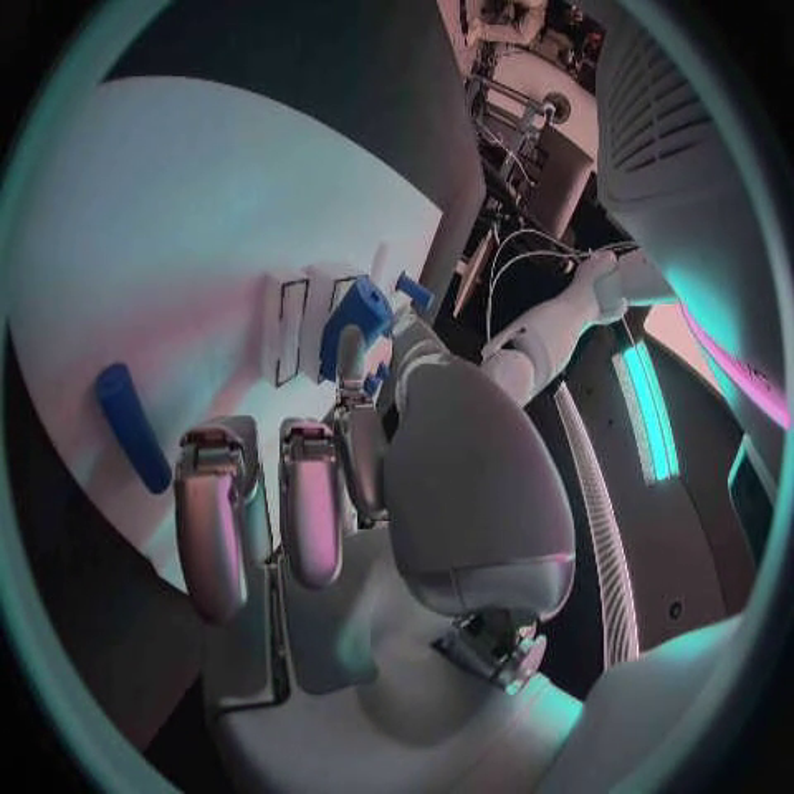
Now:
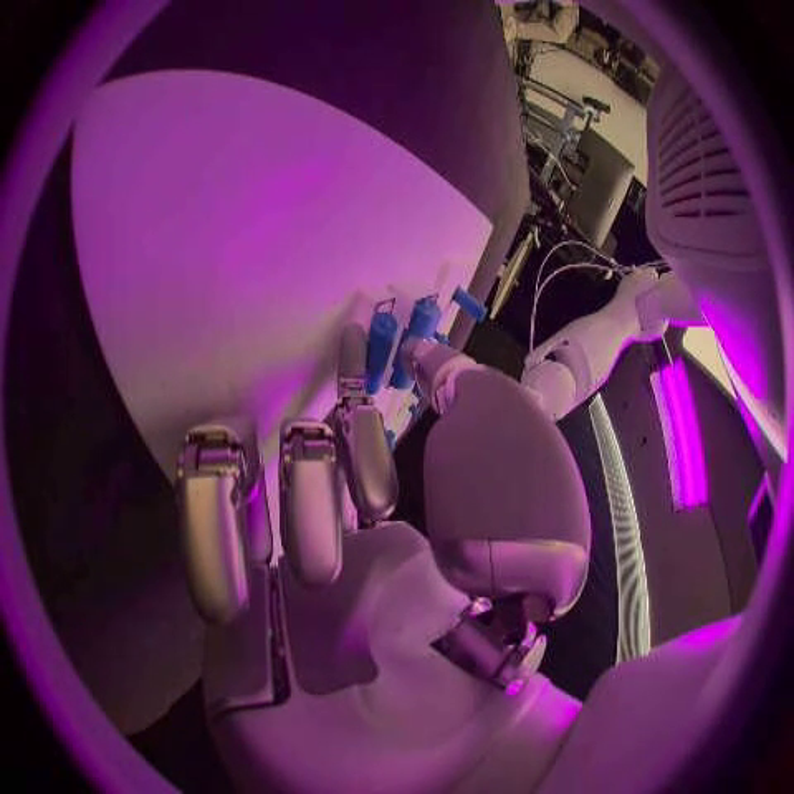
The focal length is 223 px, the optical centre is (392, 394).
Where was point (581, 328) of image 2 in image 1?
[539, 315]
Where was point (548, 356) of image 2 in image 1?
[505, 345]
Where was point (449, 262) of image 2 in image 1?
[388, 248]
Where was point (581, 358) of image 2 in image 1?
[539, 345]
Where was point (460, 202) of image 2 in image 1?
[396, 183]
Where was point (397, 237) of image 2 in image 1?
[315, 216]
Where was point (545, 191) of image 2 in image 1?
[500, 183]
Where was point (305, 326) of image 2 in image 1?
[208, 315]
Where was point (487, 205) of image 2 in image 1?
[434, 193]
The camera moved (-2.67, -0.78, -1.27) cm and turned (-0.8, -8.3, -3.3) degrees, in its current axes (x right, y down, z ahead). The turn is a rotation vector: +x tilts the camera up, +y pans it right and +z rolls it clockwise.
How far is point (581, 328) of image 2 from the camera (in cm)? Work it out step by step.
In image 1: (539, 315)
Lens distortion: too large to triangulate
Depth ≈ 32.0 cm
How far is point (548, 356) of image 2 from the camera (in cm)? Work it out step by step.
In image 1: (505, 345)
Lens distortion: too large to triangulate
Depth ≈ 35.1 cm
